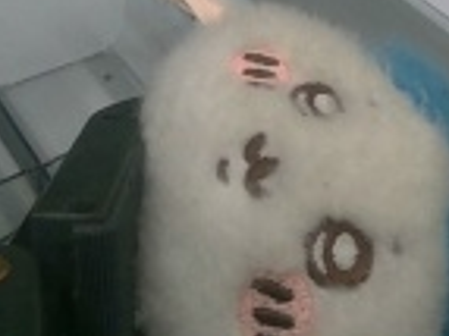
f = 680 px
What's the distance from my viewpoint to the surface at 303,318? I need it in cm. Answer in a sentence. The depth at the surface at 303,318 is 6.8 cm.
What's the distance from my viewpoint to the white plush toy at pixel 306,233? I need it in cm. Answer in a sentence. The depth at the white plush toy at pixel 306,233 is 6.7 cm.
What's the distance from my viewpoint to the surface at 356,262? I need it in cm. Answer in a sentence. The depth at the surface at 356,262 is 6.7 cm.
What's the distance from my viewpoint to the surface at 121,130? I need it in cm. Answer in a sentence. The depth at the surface at 121,130 is 7.7 cm.
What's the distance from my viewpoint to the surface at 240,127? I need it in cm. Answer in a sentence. The depth at the surface at 240,127 is 7.0 cm.
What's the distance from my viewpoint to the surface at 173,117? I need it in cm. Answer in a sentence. The depth at the surface at 173,117 is 7.3 cm.
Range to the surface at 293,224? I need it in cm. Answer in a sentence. The depth of the surface at 293,224 is 6.7 cm.
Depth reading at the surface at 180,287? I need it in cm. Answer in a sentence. The surface at 180,287 appears at a camera distance of 7.0 cm.
